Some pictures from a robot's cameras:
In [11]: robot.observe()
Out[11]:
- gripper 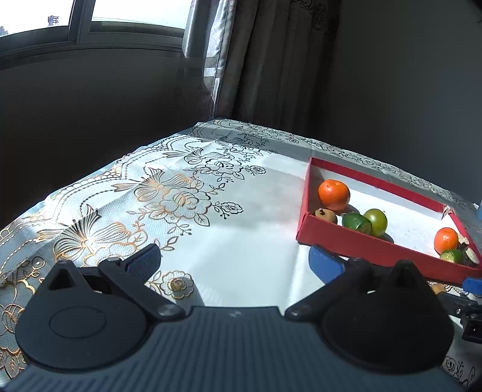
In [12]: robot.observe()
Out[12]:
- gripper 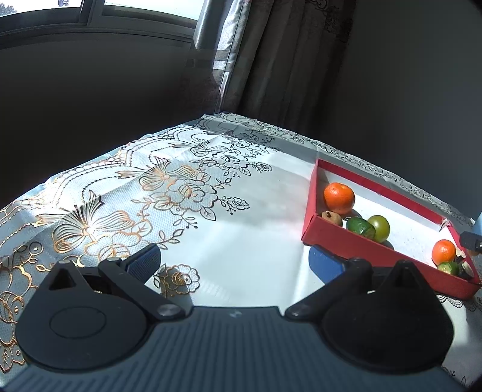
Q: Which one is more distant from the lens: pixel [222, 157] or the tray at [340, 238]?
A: pixel [222, 157]
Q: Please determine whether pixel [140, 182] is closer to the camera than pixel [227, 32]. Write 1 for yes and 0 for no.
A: 1
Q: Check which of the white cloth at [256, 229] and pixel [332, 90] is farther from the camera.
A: pixel [332, 90]
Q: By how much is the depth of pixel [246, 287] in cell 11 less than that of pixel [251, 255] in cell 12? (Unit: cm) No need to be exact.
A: 3 centimeters
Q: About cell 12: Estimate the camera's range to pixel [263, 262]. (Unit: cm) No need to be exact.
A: 18 centimeters
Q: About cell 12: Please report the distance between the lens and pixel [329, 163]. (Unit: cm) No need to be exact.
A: 35 centimeters
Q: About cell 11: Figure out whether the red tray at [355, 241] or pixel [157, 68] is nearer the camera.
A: the red tray at [355, 241]
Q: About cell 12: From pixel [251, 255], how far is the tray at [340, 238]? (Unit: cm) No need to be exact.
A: 9 centimeters
